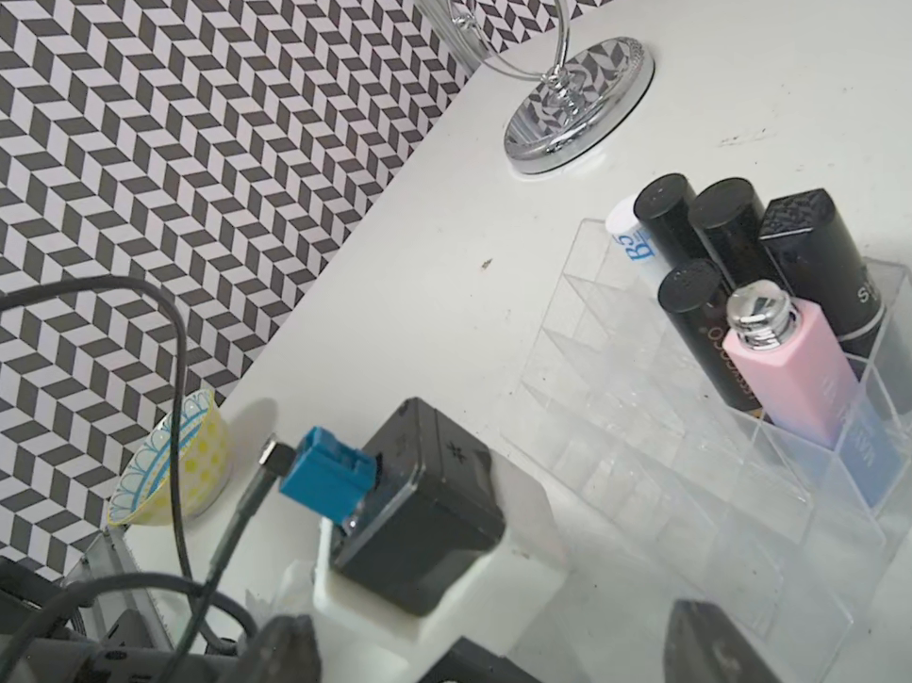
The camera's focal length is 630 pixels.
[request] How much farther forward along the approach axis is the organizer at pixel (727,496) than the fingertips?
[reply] Approximately 4.6 in
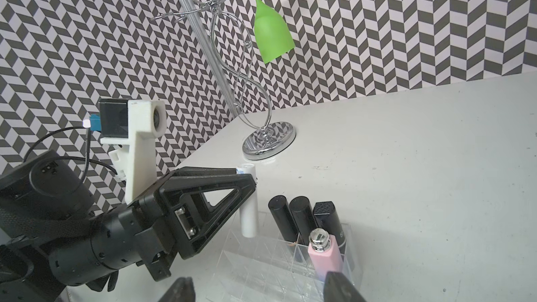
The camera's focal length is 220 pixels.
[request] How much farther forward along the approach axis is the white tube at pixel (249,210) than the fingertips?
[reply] Approximately 4.2 in
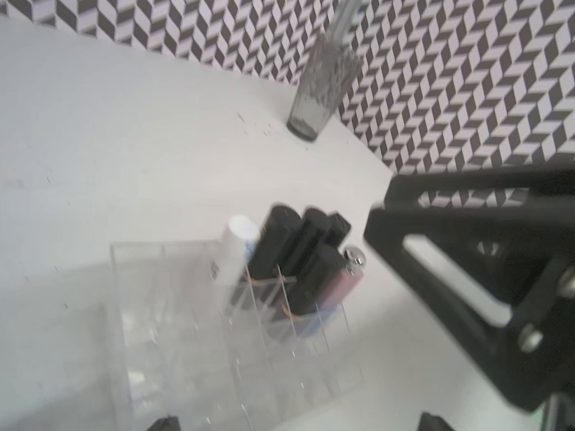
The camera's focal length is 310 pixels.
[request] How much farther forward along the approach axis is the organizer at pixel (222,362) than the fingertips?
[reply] Approximately 4.1 in
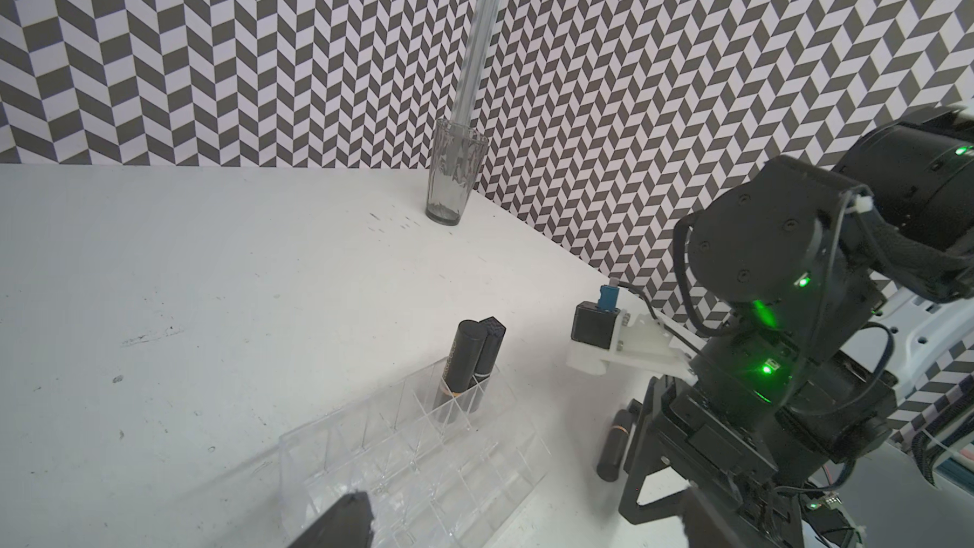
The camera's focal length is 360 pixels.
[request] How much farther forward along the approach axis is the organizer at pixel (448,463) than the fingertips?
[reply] Approximately 5.2 in
